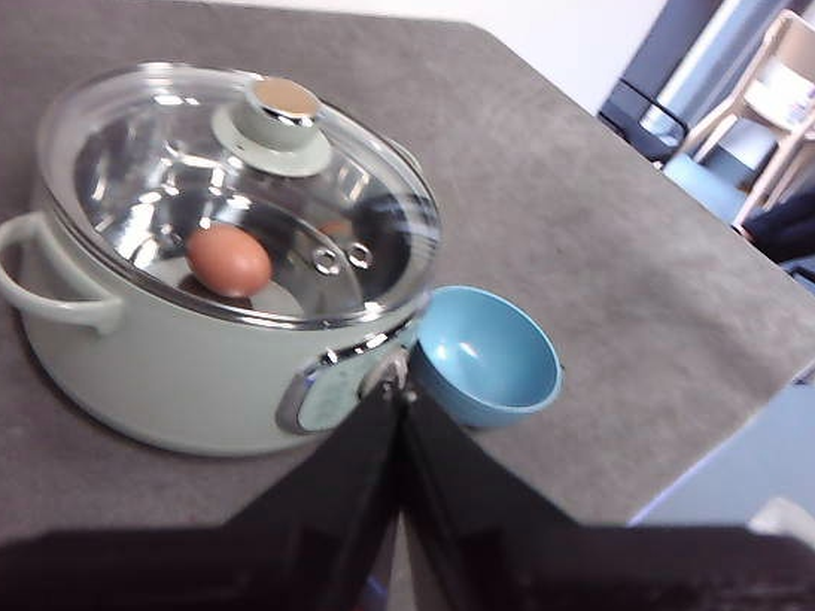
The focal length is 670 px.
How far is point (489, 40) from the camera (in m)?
1.199
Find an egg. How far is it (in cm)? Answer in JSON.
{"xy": [230, 260], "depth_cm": 42.8}
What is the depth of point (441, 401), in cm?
47.4
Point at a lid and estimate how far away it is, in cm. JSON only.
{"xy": [160, 151], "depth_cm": 44.8}
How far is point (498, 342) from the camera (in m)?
0.544
